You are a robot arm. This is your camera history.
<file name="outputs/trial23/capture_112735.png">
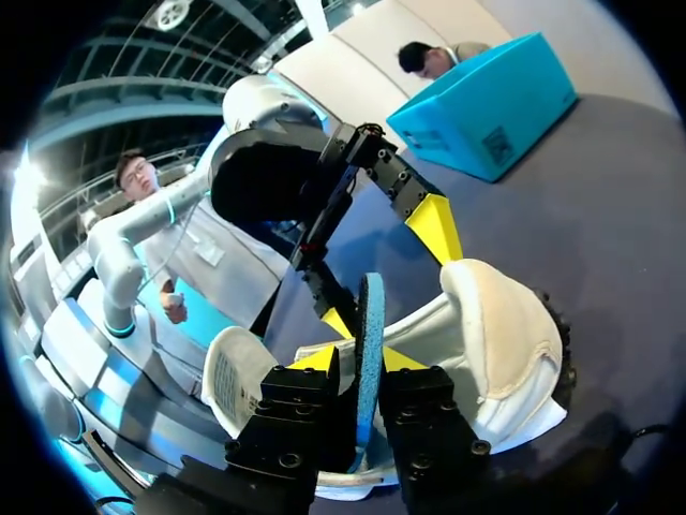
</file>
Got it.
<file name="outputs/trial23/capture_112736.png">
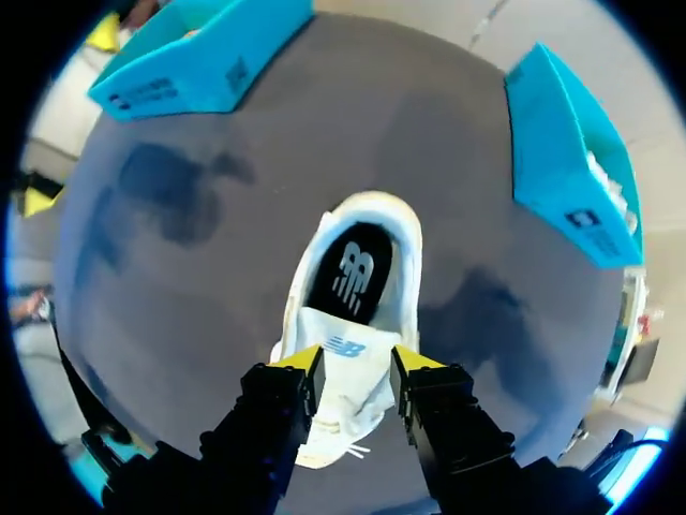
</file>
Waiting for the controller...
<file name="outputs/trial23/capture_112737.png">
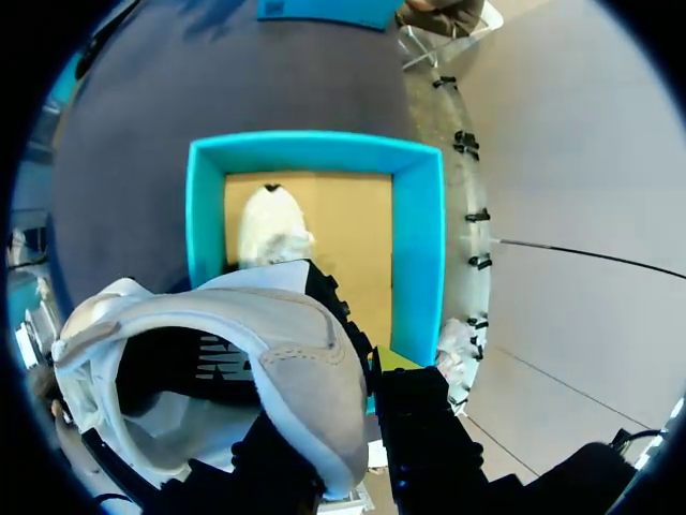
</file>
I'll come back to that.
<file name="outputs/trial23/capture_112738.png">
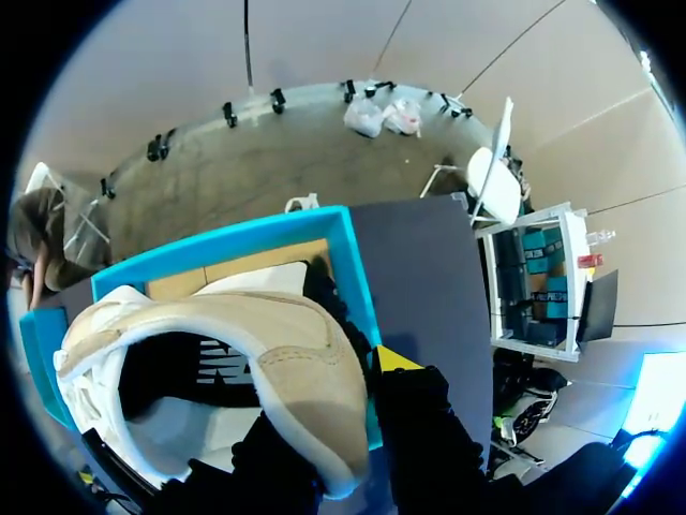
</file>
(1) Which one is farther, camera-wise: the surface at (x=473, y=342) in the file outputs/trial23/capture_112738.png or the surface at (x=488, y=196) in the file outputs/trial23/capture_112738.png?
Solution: surface at (x=488, y=196) in the file outputs/trial23/capture_112738.png
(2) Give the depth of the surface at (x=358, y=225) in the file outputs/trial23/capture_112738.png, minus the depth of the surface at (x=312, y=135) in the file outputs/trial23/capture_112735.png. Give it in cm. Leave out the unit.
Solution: 23.5
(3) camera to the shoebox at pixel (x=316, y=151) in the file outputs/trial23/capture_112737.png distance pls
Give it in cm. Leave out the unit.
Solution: 25.2
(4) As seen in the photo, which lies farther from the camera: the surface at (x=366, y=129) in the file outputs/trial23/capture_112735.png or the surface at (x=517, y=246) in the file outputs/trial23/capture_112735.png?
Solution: surface at (x=517, y=246) in the file outputs/trial23/capture_112735.png
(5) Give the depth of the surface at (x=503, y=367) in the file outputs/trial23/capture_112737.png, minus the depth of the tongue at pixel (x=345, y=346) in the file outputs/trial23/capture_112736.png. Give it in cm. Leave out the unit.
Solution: 121.1
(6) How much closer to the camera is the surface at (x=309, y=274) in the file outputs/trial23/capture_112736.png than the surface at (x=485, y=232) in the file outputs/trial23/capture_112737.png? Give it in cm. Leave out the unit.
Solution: 129.8
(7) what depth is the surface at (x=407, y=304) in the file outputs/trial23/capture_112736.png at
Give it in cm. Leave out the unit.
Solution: 15.5
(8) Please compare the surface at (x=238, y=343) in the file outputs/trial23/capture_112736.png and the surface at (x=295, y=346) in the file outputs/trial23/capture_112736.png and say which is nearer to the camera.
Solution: surface at (x=295, y=346) in the file outputs/trial23/capture_112736.png
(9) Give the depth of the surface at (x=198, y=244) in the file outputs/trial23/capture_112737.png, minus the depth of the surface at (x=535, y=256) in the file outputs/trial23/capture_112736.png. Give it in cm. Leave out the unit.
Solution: -6.3
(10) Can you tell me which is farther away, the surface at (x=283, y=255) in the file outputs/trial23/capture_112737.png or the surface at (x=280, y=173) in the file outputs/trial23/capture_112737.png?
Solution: surface at (x=280, y=173) in the file outputs/trial23/capture_112737.png
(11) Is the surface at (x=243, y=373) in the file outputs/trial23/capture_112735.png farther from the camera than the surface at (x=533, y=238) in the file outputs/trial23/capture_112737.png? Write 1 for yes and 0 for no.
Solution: 0
